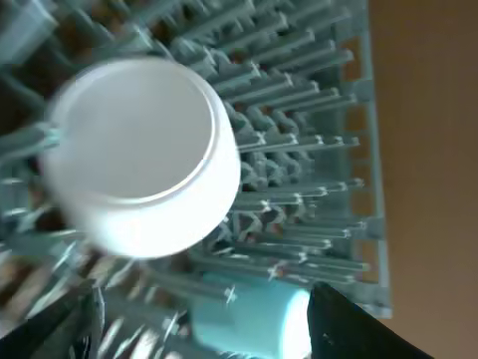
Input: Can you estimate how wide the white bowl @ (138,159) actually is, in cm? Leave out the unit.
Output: 9.7
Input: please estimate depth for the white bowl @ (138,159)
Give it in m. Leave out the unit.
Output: 0.156
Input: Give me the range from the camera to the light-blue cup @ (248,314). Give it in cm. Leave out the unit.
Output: 24.6
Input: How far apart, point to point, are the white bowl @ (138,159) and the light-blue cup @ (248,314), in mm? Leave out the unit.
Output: 160
